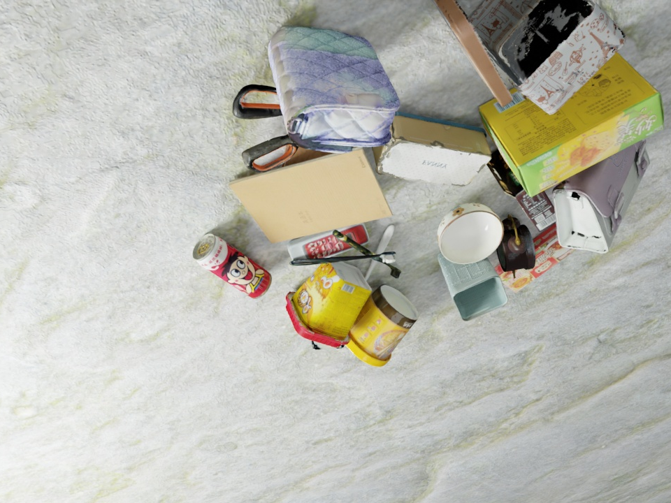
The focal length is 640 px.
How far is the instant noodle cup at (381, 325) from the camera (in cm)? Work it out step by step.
Opposite edges: (403, 294), (358, 358)
Actual span ≈ 14.5 cm
Span in pixels = √((403 − 358)² + (358 − 294)²) = 78 px
Distance from the camera = focal length × actual span ÷ span in pixels = 640 × 14.5 ÷ 78 = 119.0 cm
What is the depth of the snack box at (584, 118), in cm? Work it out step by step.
Opposite edges: (502, 157), (649, 83)
Actual span ≈ 23.8 cm
Span in pixels = √((649 − 502)² + (157 − 83)²) = 165 px
Distance from the camera = focal length × actual span ÷ span in pixels = 640 × 23.8 ÷ 165 = 92.3 cm
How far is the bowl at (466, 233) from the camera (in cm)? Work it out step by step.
Opposite edges: (437, 233), (503, 233)
Actual span ≈ 11.4 cm
Span in pixels = 503 − 437 = 66 px
Distance from the camera = focal length × actual span ÷ span in pixels = 640 × 11.4 ÷ 66 = 110.5 cm
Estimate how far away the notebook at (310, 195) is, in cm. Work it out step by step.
Opposite edges: (240, 202), (374, 170)
Actual span ≈ 21.0 cm
Span in pixels = √((374 − 240)² + (202 − 170)²) = 138 px
Distance from the camera = focal length × actual span ÷ span in pixels = 640 × 21.0 ÷ 138 = 97.4 cm
